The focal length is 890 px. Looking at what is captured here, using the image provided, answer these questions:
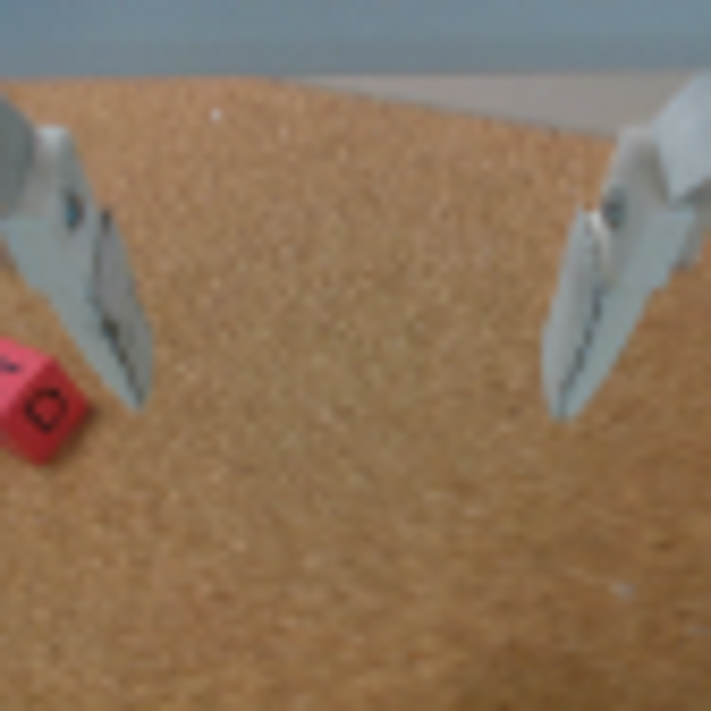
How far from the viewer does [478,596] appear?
0.299 meters

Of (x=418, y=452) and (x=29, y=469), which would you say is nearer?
(x=418, y=452)

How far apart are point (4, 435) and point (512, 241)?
23.0cm

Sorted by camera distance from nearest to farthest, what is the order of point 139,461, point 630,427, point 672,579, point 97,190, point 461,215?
point 672,579
point 630,427
point 139,461
point 461,215
point 97,190

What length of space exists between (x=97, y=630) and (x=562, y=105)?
0.318 metres

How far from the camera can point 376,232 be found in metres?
0.422

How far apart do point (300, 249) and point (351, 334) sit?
2.51 inches

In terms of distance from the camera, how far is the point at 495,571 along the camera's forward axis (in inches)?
11.95

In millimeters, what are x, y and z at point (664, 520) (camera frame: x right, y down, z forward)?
(101, 55, 302)

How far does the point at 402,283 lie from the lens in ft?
1.305

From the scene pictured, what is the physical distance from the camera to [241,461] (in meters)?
0.356

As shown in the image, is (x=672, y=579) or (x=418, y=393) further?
(x=418, y=393)

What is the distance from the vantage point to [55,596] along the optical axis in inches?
13.25

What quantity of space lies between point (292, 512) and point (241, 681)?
2.49 inches

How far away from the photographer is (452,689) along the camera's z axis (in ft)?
0.926

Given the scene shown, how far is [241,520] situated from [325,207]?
0.173 meters

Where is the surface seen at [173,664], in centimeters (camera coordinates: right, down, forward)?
(-6.6, 10.6, 30.9)

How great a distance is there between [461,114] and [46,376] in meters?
0.244

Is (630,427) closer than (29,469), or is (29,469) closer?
(630,427)

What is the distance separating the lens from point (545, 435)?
1.089 feet

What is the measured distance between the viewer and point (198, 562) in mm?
332

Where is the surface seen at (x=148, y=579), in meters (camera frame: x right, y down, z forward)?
(-0.080, 0.083, 0.332)

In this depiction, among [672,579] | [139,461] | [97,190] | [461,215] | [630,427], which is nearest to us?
[672,579]
